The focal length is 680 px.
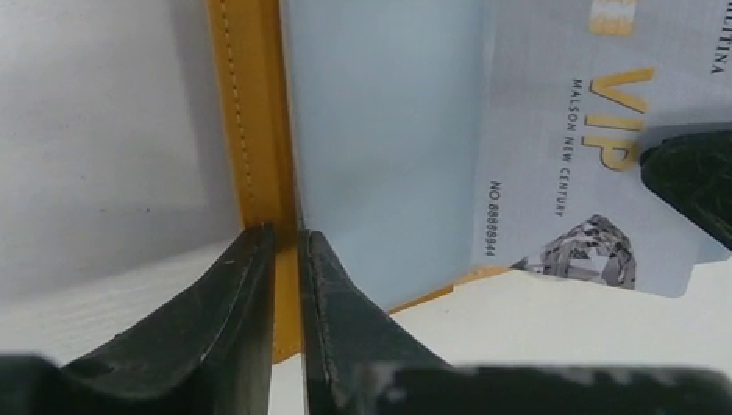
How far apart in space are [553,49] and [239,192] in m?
0.077

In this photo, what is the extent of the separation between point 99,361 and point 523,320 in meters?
0.168

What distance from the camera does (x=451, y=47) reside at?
0.495 feet

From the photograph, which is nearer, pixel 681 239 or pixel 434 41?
pixel 434 41

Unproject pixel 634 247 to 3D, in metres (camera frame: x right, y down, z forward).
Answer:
(0.065, 0.009, 0.172)

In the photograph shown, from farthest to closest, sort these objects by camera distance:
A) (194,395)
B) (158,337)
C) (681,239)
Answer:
1. (681,239)
2. (158,337)
3. (194,395)

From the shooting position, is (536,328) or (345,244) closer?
(345,244)

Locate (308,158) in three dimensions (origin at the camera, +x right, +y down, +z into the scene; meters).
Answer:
(-0.013, -0.011, 0.149)

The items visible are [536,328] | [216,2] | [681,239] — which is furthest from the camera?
[536,328]

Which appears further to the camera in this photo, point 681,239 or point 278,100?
point 681,239

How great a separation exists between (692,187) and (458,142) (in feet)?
0.170

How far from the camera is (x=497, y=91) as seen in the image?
0.160 metres

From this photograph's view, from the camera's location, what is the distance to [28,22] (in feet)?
0.376

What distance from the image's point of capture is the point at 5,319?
0.475 feet

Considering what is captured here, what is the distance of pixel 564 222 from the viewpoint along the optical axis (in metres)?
0.174

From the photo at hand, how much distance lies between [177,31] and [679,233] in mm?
125

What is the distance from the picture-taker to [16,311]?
0.475 feet

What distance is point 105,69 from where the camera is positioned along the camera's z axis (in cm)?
12.5

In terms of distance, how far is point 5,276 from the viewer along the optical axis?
0.140 metres

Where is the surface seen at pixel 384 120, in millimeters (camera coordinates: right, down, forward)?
(4, -20, 153)

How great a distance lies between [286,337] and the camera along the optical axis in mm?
173

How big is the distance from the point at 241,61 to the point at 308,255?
4.1 cm

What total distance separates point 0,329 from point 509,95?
12.7 cm
